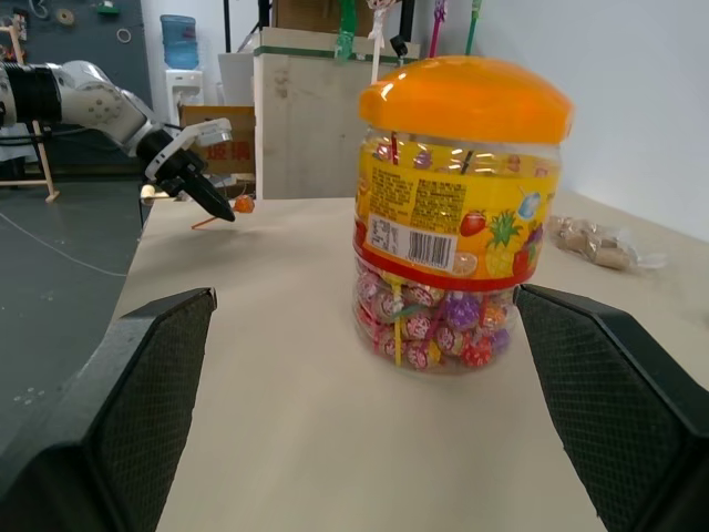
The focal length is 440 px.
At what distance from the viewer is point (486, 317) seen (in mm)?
332

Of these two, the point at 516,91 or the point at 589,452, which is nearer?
the point at 589,452

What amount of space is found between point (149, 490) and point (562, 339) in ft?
0.249

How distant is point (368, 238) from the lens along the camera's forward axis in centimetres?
31.5

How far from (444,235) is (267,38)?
103.3 cm

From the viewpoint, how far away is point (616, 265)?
0.555m

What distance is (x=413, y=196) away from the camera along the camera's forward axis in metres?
0.280

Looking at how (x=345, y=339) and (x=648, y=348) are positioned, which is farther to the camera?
(x=345, y=339)

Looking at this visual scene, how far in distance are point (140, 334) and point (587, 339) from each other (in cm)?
7.5

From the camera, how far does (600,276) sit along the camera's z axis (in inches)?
21.19

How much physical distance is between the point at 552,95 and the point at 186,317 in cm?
27.4

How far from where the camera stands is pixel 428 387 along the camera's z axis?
1.103 ft

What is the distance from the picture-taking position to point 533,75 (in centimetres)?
28.5

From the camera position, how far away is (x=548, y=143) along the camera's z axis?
0.901ft

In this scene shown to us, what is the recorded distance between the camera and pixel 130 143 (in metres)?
0.503

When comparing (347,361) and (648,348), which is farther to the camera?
(347,361)

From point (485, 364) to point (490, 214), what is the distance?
0.136m

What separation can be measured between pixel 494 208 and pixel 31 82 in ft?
1.461

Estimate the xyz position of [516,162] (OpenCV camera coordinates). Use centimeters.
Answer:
(10.6, -6.5, 27.4)

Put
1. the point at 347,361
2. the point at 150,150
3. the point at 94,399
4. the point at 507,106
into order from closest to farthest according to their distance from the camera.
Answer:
the point at 94,399 → the point at 507,106 → the point at 347,361 → the point at 150,150

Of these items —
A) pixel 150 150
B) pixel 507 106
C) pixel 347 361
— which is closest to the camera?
pixel 507 106

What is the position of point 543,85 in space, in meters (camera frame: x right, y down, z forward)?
(0.125, -0.115, 0.278)

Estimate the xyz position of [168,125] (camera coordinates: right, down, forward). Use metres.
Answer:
(-0.226, -0.175, 0.545)
